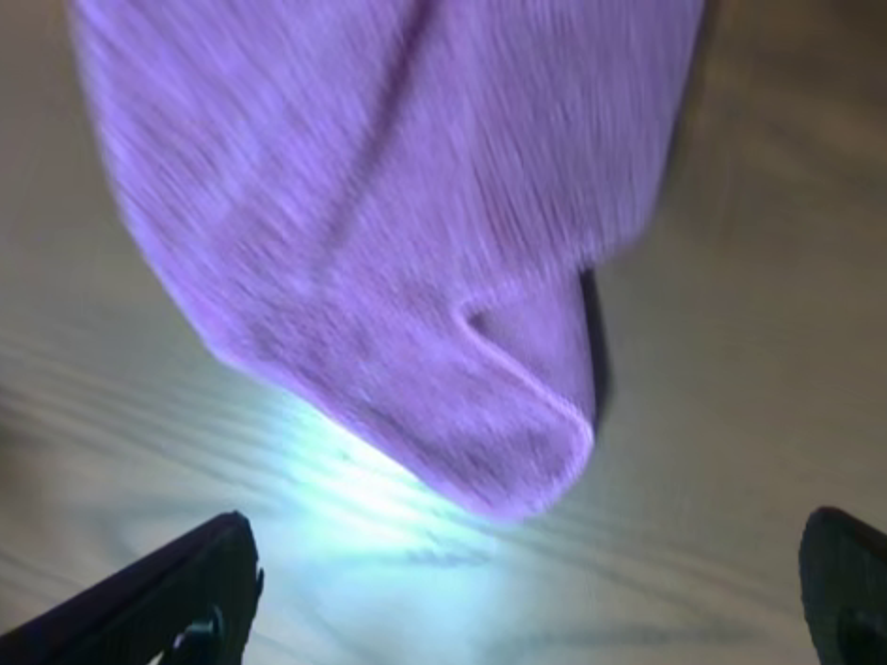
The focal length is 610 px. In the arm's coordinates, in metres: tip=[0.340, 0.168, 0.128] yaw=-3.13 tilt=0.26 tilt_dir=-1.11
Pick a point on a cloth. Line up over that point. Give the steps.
Cloth: at (387, 157)
Spot straight below the gripper: (562, 360)
Error right in the picture ≈ -0.064 m
Error up in the picture ≈ 0.073 m
Picture right, in the arm's axes = (cos(yaw), sin(yaw)) = (cos(-3.13), sin(-3.13)) = (-1.000, -0.012)
Picture up, in the arm's axes = (-sin(yaw), cos(yaw)) = (0.012, -1.000)
Move = error right × picture right + error up × picture up = -0.064 × (-1.000, -0.012) + 0.073 × (0.012, -1.000) = (0.065, -0.072) m
Goal = tip + move = (0.340, 0.168) + (0.065, -0.072) = (0.405, 0.096) m
Distance to move = √(0.065² + (-0.072)²) = 0.097 m
Already lined up (within 0.02 m)? 0.097 ≥ 0.02, so no
